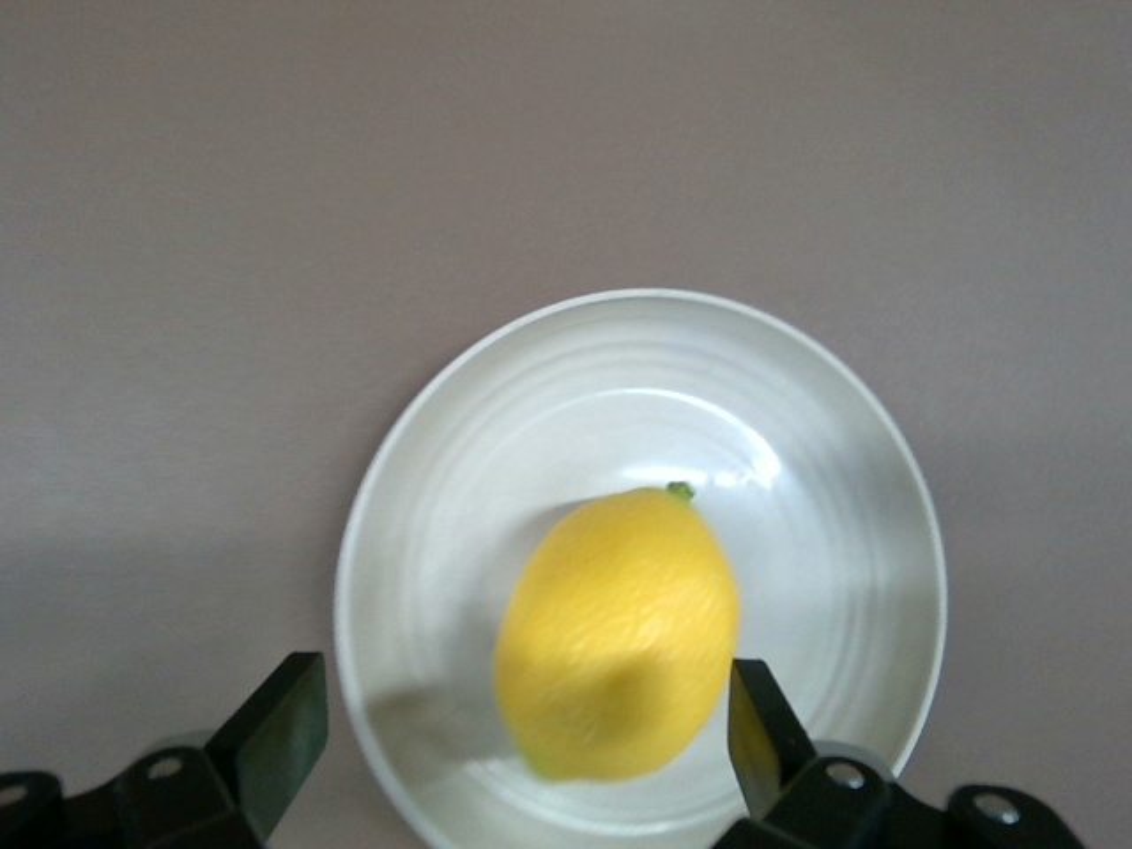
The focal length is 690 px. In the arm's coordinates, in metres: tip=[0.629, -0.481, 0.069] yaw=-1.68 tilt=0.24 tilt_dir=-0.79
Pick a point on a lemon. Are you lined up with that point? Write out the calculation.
Lemon: at (614, 646)
Spot straight below the gripper: (525, 682)
Error right in the picture ≈ 0.022 m
Error up in the picture ≈ 0.009 m
Picture right, in the arm's axes = (cos(yaw), sin(yaw)) = (cos(-1.68), sin(-1.68)) = (-0.109, -0.994)
Picture up, in the arm's axes = (-sin(yaw), cos(yaw)) = (0.994, -0.109)
Move = error right × picture right + error up × picture up = 0.022 × (-0.109, -0.994) + 0.009 × (0.994, -0.109) = (0.007, -0.023) m
Goal = tip + move = (0.629, -0.481) + (0.007, -0.023) = (0.636, -0.504) m
Distance to move = √(0.007² + (-0.023)²) = 0.024 m
Lined up (within 0.02 m)? 0.024 ≥ 0.02, so no
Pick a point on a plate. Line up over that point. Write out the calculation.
Plate: at (607, 393)
Spot straight below the gripper: (525, 682)
Error right in the picture ≈ 0.033 m
Error up in the picture ≈ 0.082 m
Picture right, in the arm's axes = (cos(yaw), sin(yaw)) = (cos(-1.68), sin(-1.68)) = (-0.109, -0.994)
Picture up, in the arm's axes = (-sin(yaw), cos(yaw)) = (0.994, -0.109)
Move = error right × picture right + error up × picture up = 0.033 × (-0.109, -0.994) + 0.082 × (0.994, -0.109) = (0.078, -0.042) m
Goal = tip + move = (0.629, -0.481) + (0.078, -0.042) = (0.707, -0.523) m
Distance to move = √(0.078² + (-0.042)²) = 0.089 m
Already lined up (within 0.02 m)? 0.089 ≥ 0.02, so no
